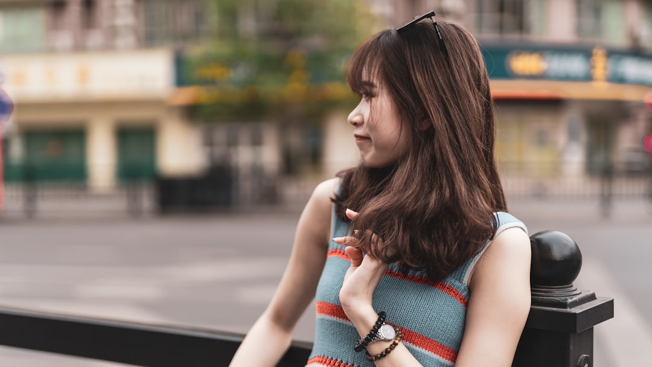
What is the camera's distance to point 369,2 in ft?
82.5

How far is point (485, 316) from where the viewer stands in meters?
1.44

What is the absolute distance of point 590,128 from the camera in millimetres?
26859

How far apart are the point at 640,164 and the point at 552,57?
8.26m

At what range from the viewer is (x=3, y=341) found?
2035 mm

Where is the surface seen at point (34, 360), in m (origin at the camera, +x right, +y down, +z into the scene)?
(-2.06, 1.25, 4.98)

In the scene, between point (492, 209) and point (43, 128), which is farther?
point (43, 128)

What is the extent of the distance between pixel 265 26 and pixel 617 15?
15344 mm

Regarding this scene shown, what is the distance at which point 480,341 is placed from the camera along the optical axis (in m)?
1.44

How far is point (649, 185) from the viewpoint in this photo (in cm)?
1612

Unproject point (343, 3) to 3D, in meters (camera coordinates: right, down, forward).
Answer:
(0.44, -4.46, 17.44)

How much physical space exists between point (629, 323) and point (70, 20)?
25767 mm

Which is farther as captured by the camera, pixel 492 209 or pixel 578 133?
pixel 578 133

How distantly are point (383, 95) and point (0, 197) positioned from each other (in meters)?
16.8

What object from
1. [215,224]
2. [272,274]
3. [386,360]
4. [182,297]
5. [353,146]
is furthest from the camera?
[353,146]

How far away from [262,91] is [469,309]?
1585cm

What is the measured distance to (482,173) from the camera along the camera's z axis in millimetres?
1574

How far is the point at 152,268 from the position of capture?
8.84 metres

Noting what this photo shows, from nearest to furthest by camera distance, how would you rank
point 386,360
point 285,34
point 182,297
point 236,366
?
point 386,360, point 236,366, point 182,297, point 285,34

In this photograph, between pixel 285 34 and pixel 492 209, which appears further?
pixel 285 34

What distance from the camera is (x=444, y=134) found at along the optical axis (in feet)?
5.03

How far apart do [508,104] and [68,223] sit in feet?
53.6

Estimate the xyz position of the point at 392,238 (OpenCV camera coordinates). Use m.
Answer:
(0.14, 0.11, 1.47)
